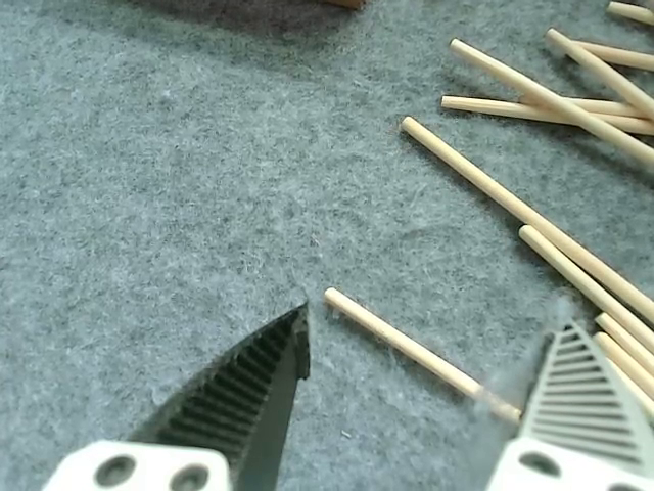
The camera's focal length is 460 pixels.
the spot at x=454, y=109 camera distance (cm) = 19.4
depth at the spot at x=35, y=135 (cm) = 21.8
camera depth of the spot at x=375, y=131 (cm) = 19.6
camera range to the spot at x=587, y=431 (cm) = 7.8
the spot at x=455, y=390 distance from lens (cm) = 16.3
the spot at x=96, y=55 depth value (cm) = 22.8
